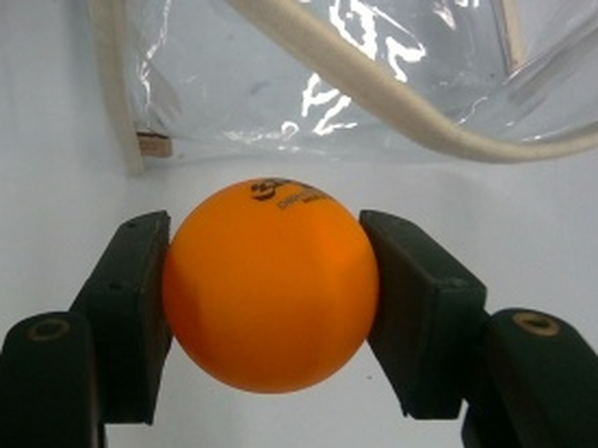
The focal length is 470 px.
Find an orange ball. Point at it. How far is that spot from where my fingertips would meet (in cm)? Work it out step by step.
Where the fingertips would meet: pixel (268, 286), depth ~ 11.2 cm
Orange ball: pixel (271, 273), depth ~ 8.6 cm
Ahead = object depth - fingertip depth = 8.6 - 11.2 = -2.6 cm
Right of the fingertips ~ -0.1 cm
Down from the fingertips ~ -0.4 cm
Distance = sqrt(ahead**2 + right**2 + down**2) = sqrt((-2.6)**2 + (-0.1)**2 + (-0.4)**2) = 2.6 cm
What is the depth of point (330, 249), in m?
0.09
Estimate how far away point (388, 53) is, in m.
0.29
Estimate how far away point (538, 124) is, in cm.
28.8
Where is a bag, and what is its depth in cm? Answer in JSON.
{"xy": [479, 81], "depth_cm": 28.9}
